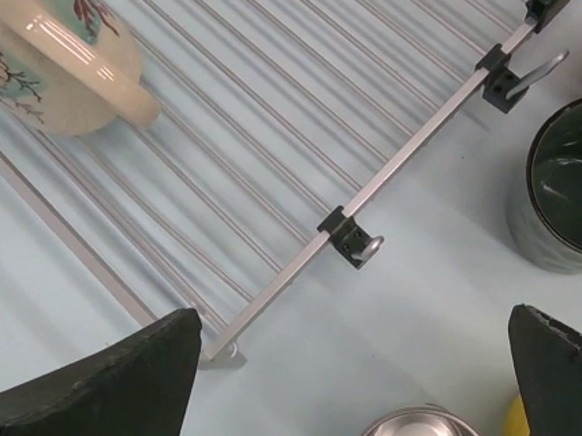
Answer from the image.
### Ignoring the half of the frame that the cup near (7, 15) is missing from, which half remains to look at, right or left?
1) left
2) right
1

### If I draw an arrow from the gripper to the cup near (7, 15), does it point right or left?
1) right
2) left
2

